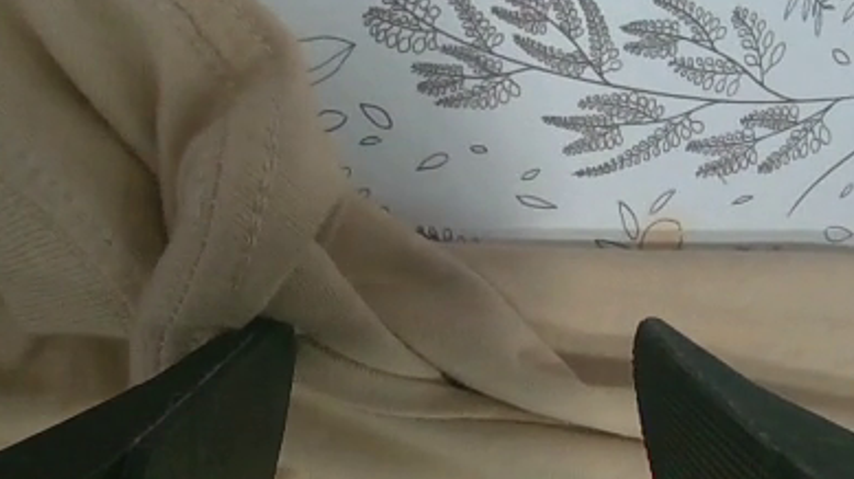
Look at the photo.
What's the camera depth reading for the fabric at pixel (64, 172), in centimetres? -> 12.5
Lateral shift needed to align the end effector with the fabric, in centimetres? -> left 5.7
